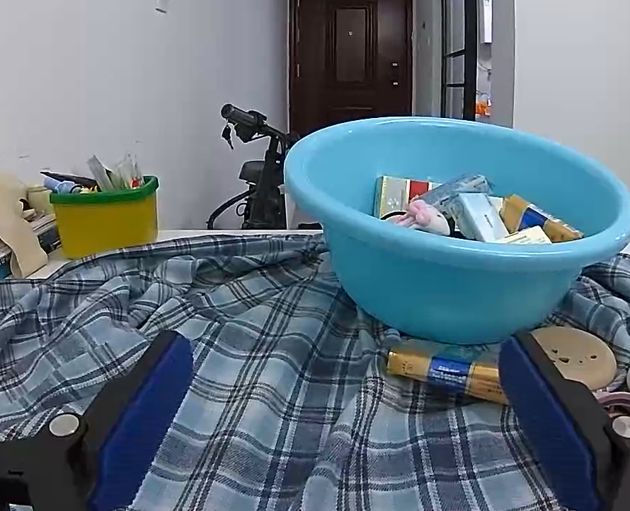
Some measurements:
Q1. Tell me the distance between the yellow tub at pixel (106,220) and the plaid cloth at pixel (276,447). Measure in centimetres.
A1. 36.6 centimetres

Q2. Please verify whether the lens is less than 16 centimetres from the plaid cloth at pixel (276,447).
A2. No

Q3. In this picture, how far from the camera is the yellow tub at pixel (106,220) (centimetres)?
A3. 48.0 centimetres

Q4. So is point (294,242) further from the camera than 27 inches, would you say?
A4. No

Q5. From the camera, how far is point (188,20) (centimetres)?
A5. 146.0 centimetres

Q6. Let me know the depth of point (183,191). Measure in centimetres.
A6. 160.1 centimetres

